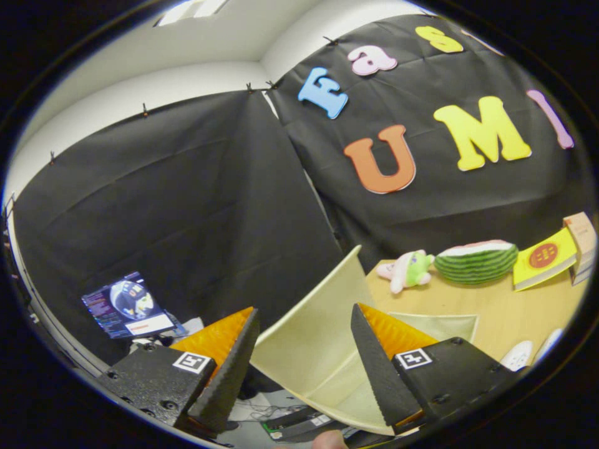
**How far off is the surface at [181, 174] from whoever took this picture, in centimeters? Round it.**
Approx. 77 cm

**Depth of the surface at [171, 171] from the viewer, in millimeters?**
Approx. 746 mm

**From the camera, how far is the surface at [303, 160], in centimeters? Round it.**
Approx. 102 cm

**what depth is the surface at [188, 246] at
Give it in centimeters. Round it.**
Approx. 80 cm

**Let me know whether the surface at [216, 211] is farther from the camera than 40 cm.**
Yes

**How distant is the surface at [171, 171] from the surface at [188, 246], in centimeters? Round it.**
Approx. 40 cm

